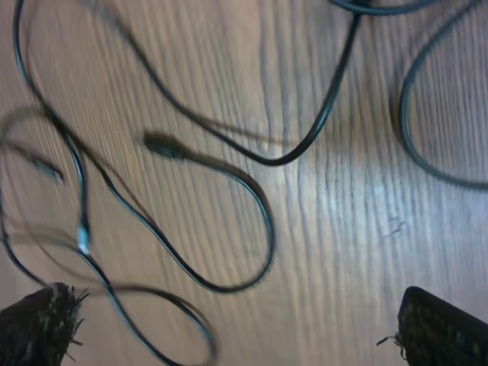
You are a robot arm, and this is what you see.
the black plug at 161,143 left-right offset ... 67 millimetres to the left
